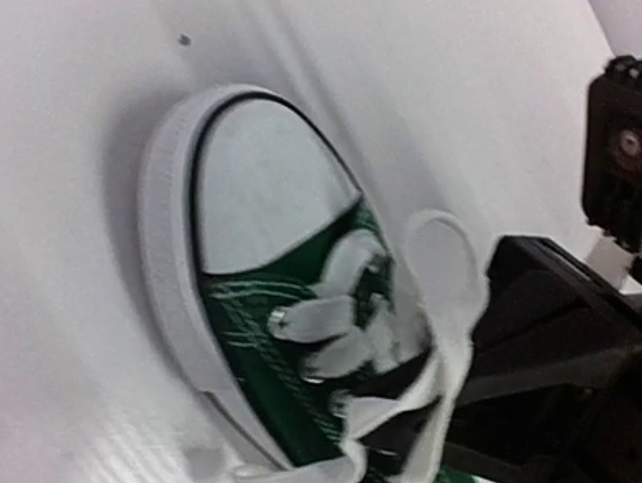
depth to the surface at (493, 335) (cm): 16
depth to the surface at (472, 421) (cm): 17
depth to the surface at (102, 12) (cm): 19
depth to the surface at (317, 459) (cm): 17
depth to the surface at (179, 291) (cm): 16
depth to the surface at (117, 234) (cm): 18
